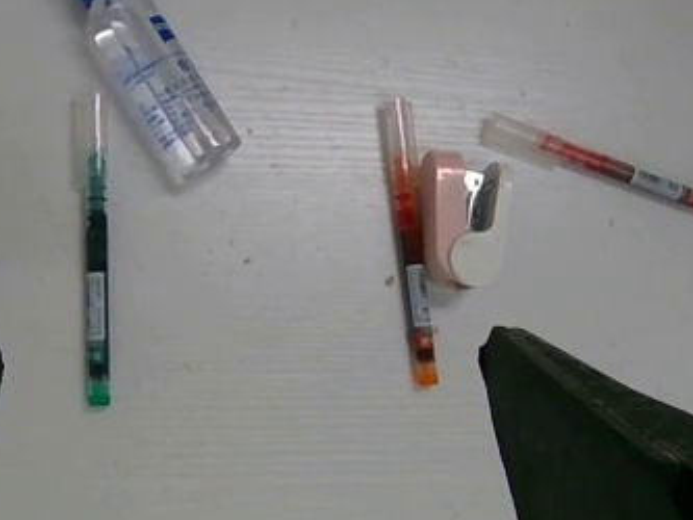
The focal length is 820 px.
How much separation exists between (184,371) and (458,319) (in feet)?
0.44

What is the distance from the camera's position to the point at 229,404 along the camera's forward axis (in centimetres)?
36.3

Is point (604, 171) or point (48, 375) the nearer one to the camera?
point (48, 375)

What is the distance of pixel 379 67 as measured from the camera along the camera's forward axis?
0.41 meters

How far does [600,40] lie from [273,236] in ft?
0.70

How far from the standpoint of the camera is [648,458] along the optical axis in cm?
9.0

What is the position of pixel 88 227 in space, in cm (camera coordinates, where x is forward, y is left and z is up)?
(35.0, 11.4, 1.4)

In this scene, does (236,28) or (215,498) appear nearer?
(215,498)

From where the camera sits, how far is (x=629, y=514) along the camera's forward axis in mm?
95

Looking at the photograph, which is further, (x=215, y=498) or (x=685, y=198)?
(x=685, y=198)

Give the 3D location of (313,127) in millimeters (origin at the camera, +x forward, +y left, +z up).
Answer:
(393, 17, 64)

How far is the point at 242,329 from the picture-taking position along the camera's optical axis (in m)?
0.37

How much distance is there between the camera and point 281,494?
0.36 m

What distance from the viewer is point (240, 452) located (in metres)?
0.36

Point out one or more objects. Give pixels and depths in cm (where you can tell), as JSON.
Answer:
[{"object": "green pen", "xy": [94, 254], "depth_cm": 34.8}, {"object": "clear blue-capped tube", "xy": [146, 84]}, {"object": "red pen", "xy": [411, 246], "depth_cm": 39.3}]

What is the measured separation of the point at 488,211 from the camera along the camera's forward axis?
392 millimetres

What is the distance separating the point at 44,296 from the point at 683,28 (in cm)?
37.2

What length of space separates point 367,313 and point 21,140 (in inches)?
6.96
